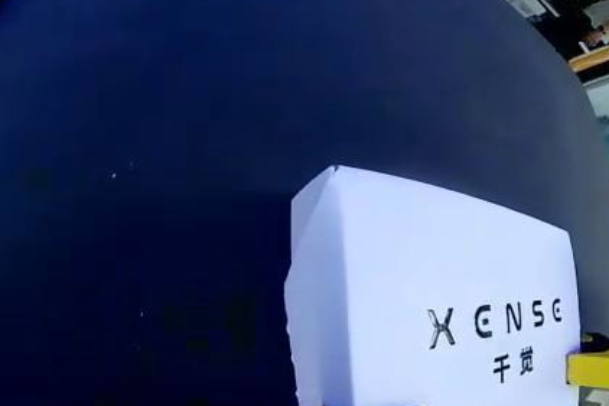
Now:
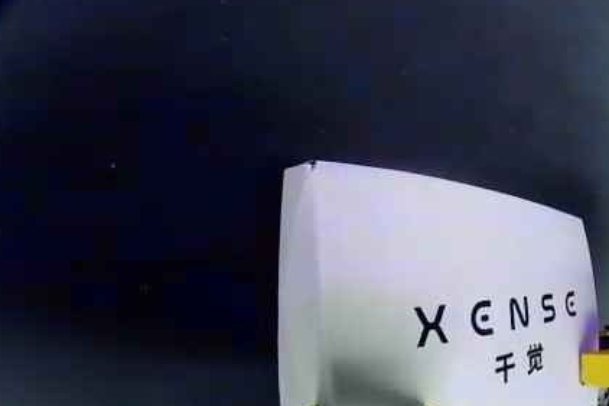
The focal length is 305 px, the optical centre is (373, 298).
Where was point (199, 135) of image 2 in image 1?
[209, 148]
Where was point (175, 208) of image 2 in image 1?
[181, 221]
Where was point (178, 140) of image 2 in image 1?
[186, 152]
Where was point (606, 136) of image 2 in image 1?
[560, 149]
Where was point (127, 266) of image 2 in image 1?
[121, 289]
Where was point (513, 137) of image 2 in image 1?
[488, 155]
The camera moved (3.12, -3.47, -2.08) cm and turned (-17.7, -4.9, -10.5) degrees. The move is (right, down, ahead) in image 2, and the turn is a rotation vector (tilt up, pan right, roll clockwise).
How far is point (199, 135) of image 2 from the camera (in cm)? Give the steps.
Match in image 1: (209, 148)
Lens distortion: too large to triangulate
Depth ≈ 10.9 cm
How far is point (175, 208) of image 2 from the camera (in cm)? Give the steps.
Match in image 1: (181, 221)
Lens distortion: too large to triangulate
Depth ≈ 11.6 cm
